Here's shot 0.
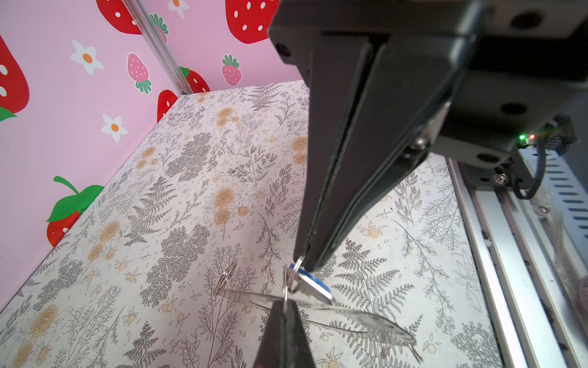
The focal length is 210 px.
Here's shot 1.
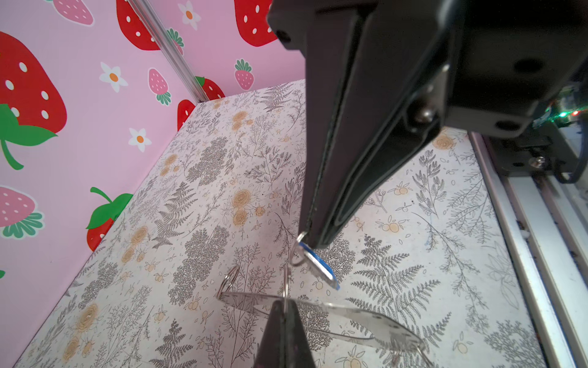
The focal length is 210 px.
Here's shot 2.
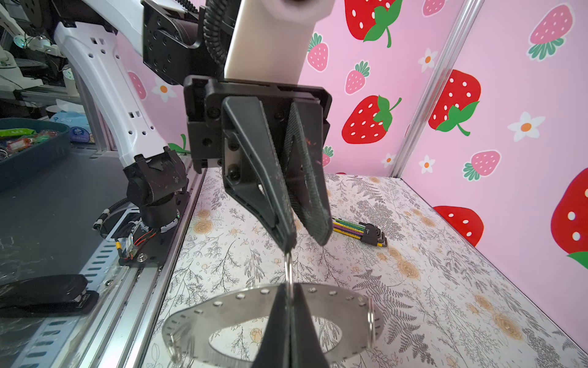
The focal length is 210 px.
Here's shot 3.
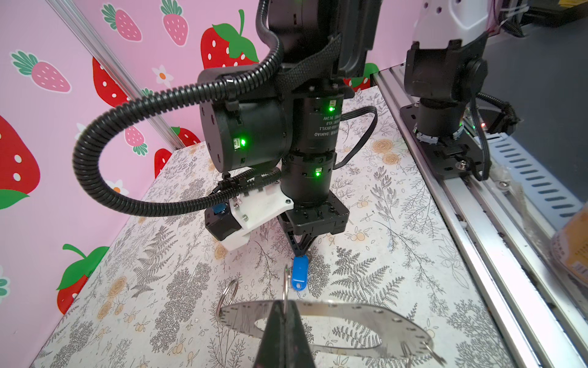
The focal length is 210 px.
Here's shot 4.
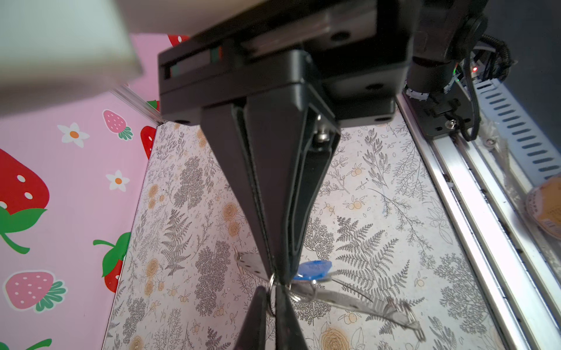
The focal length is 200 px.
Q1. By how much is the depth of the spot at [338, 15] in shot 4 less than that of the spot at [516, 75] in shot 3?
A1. 33.4 cm

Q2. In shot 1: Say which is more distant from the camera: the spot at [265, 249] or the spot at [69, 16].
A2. The spot at [69, 16]

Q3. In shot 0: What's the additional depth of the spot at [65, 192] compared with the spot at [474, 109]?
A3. Around 37.7 cm

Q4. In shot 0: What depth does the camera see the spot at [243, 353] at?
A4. Around 24.0 cm

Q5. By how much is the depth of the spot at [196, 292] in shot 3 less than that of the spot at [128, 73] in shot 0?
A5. 22.8 cm

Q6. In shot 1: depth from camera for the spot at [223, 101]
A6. Around 67.1 cm

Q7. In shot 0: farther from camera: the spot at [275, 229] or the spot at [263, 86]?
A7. The spot at [263, 86]

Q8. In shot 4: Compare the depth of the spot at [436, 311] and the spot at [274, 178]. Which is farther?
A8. The spot at [436, 311]

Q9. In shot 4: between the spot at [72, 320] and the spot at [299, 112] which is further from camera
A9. The spot at [72, 320]

